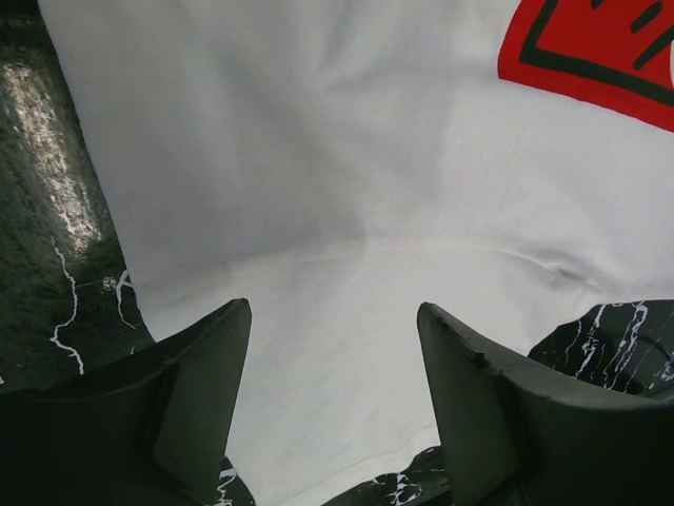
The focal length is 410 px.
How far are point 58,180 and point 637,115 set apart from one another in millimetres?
251

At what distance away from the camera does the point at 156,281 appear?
154 millimetres

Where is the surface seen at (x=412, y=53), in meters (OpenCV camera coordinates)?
(0.027, -0.073, 0.147)

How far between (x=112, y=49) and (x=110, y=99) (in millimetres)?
14

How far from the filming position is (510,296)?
24.0 centimetres

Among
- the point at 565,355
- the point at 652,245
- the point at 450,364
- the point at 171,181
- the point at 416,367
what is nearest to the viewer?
the point at 450,364

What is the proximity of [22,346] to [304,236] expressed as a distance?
11.0 cm

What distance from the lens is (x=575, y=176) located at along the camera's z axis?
0.685ft

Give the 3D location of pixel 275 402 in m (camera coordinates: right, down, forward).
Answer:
(-0.033, 0.075, 0.212)

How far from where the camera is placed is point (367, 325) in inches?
8.22

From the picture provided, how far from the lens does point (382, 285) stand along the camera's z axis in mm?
199

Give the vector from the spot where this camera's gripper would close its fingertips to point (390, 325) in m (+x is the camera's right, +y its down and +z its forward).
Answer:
(0.029, 0.016, 0.066)

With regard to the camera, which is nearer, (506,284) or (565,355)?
(506,284)

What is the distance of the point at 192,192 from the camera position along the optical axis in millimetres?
142

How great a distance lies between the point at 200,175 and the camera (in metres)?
0.140

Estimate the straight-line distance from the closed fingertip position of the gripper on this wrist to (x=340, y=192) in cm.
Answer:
4.8

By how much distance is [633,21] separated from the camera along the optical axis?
6.72 inches

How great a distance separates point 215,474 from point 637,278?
0.299 meters

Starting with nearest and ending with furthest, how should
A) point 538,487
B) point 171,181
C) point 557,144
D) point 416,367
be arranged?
point 538,487 → point 171,181 → point 557,144 → point 416,367

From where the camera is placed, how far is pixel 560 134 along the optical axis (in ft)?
0.628

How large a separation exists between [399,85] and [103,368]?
13.1 centimetres

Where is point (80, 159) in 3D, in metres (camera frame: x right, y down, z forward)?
(-0.079, -0.030, 0.124)

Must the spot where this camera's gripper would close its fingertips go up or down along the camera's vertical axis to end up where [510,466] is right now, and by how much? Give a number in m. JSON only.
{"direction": "down", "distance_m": 0.018}

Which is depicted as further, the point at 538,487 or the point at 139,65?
the point at 139,65

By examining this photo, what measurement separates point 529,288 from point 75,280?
228 mm

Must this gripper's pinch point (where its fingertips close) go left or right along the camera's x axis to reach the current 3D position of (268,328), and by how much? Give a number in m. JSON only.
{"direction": "left", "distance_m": 0.030}
